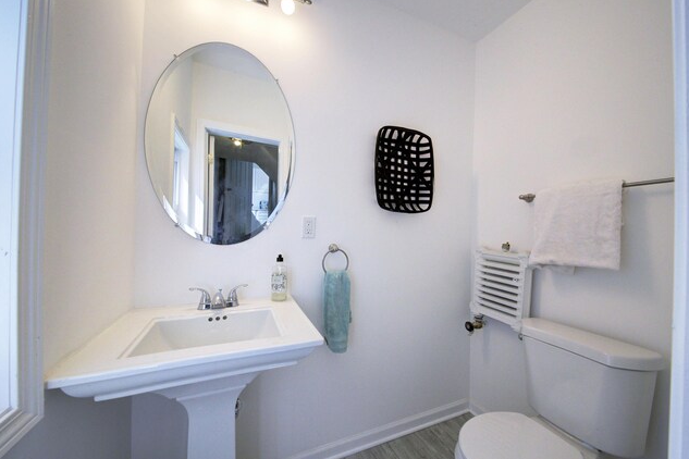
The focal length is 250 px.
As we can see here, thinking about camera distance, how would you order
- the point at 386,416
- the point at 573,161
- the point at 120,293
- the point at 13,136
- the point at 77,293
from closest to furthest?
the point at 13,136 → the point at 77,293 → the point at 120,293 → the point at 573,161 → the point at 386,416

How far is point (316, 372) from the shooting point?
1278 mm

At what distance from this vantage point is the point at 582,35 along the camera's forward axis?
1.18 metres

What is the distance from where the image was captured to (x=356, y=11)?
1.36m

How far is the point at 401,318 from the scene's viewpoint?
1491 millimetres

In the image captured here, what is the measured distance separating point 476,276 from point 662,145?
37.1 inches

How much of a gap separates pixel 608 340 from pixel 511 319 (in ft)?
1.18

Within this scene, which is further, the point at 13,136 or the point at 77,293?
the point at 77,293

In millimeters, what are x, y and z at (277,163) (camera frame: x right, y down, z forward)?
(-327, -320, 1205)

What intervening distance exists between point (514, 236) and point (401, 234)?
648mm

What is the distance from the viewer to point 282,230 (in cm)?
121

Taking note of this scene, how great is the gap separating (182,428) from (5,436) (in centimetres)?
77

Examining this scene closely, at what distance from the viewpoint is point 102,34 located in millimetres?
767

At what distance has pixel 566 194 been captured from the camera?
3.67 ft

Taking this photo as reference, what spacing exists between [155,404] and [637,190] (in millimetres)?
2140

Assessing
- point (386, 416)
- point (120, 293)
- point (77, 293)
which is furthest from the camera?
point (386, 416)

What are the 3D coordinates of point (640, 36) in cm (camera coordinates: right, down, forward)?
(120, -78, 101)

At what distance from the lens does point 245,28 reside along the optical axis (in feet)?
3.73

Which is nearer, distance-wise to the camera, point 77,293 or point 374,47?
point 77,293

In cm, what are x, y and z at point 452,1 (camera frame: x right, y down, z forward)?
(60, -128, 139)

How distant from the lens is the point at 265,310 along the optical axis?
3.47 feet

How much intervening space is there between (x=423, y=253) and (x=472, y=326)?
1.76ft
